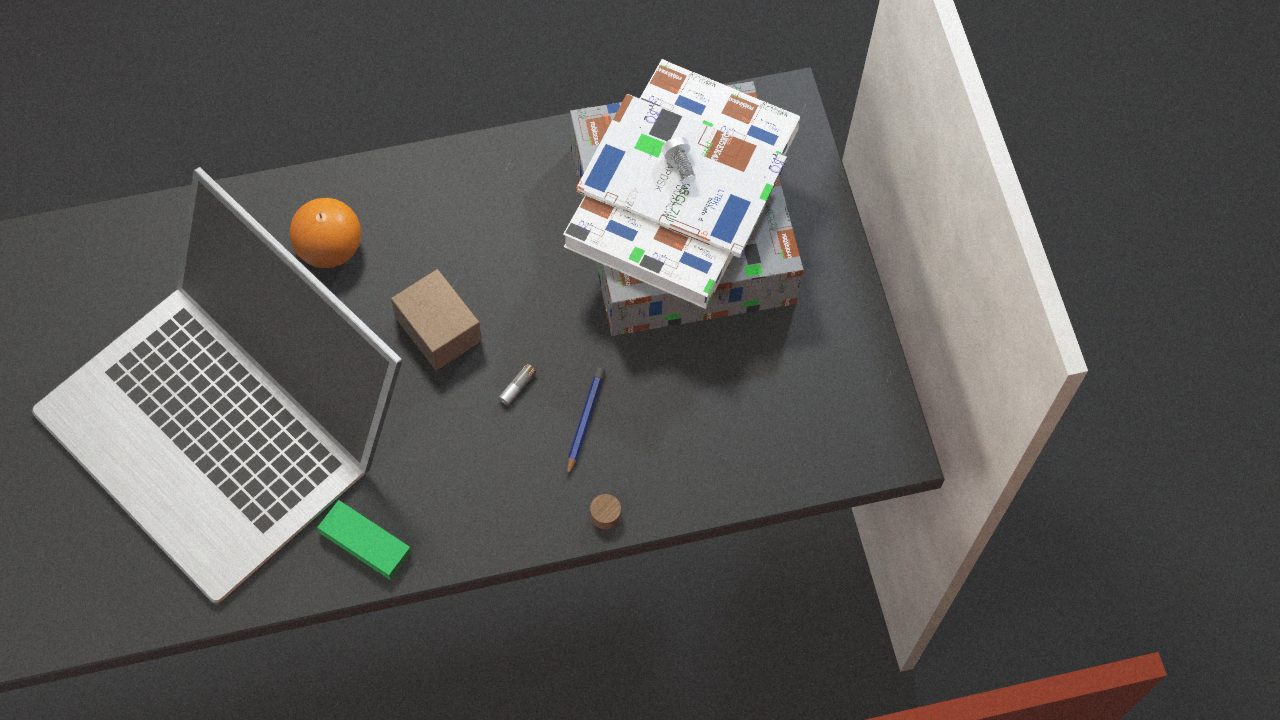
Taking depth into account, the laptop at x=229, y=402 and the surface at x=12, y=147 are 1.30 m apart.
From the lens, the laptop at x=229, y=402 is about 2.03 m away.
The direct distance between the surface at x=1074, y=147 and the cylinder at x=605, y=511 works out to 1.50 m.
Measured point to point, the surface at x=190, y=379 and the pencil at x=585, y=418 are 0.43 m apart.
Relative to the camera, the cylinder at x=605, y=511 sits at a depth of 1.98 m.
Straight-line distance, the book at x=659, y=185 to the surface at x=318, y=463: 0.47 m.
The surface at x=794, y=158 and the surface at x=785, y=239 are 0.18 m apart.
